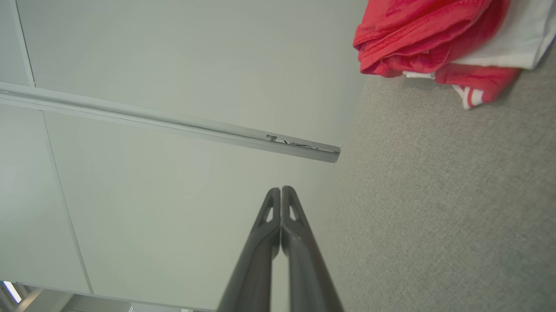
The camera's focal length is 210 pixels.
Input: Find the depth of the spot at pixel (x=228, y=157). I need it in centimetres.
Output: 77.7 centimetres
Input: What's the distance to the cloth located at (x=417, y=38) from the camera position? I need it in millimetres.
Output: 145 millimetres
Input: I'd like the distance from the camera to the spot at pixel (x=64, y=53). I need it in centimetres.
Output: 61.7 centimetres
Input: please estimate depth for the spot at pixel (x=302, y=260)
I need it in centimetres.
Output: 6.7 centimetres
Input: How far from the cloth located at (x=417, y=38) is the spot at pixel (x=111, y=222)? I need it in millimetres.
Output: 1134 millimetres
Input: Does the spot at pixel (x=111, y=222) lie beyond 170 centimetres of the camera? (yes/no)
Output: no
